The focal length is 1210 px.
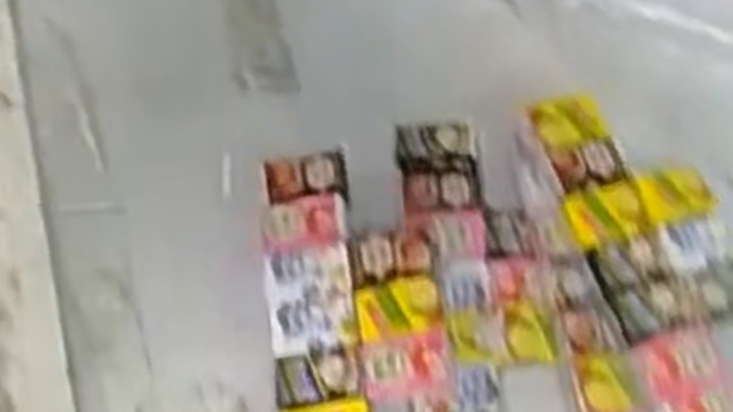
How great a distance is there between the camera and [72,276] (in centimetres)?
37.9

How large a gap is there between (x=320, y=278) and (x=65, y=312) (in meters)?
0.078

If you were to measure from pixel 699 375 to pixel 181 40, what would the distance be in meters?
0.210

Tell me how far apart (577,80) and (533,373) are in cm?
10.3

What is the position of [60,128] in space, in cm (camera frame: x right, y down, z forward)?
(-9.9, -2.5, 40.2)

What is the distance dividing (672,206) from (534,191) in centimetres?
4.3

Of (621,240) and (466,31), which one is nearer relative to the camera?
(621,240)

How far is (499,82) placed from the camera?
401mm

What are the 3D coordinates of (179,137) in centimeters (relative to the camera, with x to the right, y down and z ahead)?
(-6.1, -2.3, 40.3)

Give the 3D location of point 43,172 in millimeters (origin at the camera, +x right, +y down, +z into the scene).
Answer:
(-102, -11, 395)

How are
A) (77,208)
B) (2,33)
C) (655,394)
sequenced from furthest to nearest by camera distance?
(2,33)
(77,208)
(655,394)

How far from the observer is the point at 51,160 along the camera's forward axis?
39.7cm

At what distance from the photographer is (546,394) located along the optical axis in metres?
0.351

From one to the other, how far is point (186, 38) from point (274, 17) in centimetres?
3.1

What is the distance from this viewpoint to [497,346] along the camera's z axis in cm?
35.5

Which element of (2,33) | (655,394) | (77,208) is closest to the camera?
(655,394)

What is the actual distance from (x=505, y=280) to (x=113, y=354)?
0.120m

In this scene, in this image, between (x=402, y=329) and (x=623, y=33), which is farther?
(x=623, y=33)

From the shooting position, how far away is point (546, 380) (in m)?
0.352

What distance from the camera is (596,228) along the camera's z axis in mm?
359

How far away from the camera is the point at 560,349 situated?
35.3cm

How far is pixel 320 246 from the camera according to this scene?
368 millimetres
